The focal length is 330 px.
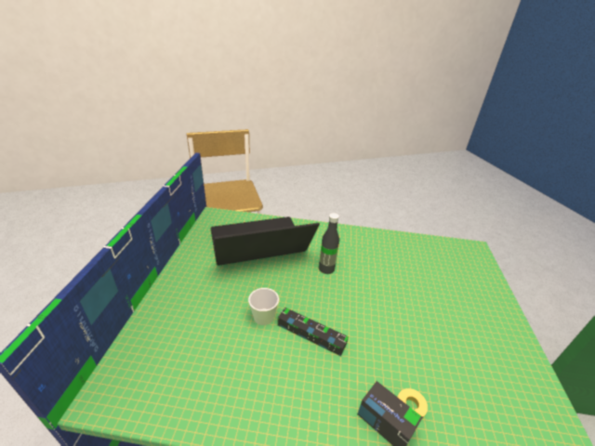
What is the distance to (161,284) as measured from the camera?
109.8 centimetres

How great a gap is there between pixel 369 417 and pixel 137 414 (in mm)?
535

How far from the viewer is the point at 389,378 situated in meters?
0.87

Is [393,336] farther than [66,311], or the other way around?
[393,336]

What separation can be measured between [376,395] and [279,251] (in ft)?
1.93

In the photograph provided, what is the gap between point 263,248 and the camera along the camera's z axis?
3.783 feet

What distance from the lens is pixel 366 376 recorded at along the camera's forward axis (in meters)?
0.88

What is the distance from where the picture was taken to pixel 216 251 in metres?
1.08

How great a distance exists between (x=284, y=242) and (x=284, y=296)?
0.19m

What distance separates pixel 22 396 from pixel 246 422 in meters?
0.46

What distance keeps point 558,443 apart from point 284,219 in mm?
1062

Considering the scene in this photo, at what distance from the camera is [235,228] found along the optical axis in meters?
1.35

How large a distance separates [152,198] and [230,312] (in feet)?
1.43

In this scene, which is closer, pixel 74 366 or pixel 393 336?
pixel 74 366

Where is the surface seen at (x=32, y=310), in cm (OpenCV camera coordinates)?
(-160.3, 53.1, 201.2)

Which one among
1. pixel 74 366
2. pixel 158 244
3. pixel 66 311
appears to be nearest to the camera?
pixel 66 311

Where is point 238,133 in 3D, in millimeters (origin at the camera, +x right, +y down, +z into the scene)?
(-409, -621, 2307)

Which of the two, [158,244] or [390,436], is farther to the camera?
[158,244]

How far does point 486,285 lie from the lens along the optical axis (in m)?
1.18

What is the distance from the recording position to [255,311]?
0.95 meters

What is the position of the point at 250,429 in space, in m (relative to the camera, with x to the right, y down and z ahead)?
(-0.107, 0.470, 0.756)

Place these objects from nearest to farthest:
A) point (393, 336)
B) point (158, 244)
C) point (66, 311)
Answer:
point (66, 311) → point (393, 336) → point (158, 244)

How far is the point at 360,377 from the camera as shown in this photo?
2.861 feet
